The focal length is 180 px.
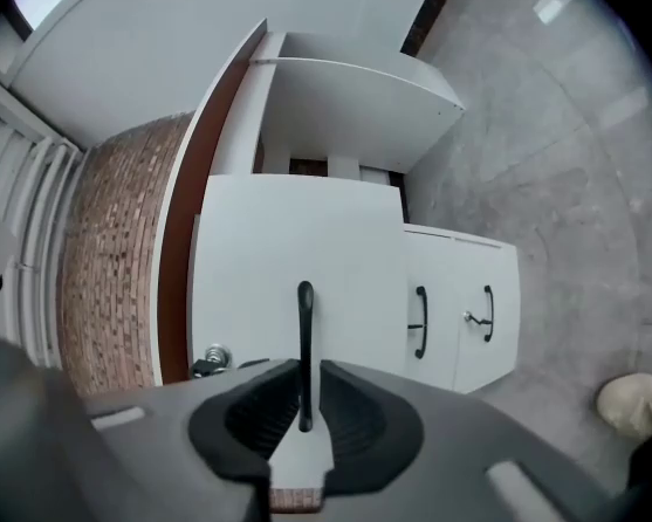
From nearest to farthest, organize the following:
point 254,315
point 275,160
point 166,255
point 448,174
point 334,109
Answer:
point 254,315
point 166,255
point 334,109
point 448,174
point 275,160

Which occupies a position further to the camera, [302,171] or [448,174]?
[302,171]

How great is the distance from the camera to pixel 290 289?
12.9 cm

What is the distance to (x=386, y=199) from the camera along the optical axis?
160mm

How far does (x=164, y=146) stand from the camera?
77.0cm

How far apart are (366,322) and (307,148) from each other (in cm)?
82.4

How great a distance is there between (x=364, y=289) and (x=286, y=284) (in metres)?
0.062

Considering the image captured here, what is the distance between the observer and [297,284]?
0.130 metres

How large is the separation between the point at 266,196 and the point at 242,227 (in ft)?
0.110

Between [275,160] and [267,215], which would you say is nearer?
[267,215]

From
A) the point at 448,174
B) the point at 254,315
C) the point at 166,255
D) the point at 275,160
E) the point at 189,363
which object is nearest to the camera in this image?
the point at 254,315

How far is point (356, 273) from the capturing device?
0.462ft

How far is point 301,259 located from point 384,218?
83mm

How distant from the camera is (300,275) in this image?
13.2 cm

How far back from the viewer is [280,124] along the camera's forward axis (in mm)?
590

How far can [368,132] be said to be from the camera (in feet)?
2.090

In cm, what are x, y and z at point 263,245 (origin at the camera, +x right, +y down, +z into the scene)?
(-4.8, -1.3, 13.2)

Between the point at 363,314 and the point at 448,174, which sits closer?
the point at 363,314

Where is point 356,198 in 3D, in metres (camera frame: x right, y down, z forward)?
(0.027, -0.056, 0.154)

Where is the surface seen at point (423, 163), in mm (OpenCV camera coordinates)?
(470, -469, 750)

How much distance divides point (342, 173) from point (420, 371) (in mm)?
794

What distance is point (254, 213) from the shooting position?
0.135m

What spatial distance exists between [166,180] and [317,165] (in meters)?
0.870
